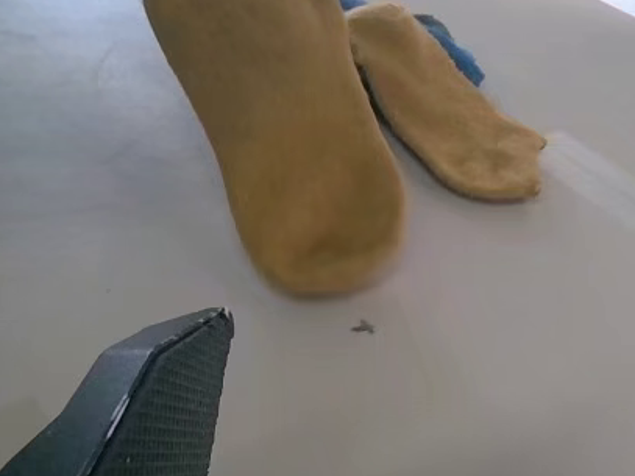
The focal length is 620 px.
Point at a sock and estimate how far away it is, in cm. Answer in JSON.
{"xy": [250, 31], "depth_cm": 22.8}
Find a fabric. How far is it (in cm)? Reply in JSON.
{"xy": [462, 58], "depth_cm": 41.2}
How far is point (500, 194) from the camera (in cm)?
32.4
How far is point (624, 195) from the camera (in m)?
0.367
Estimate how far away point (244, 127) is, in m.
0.233
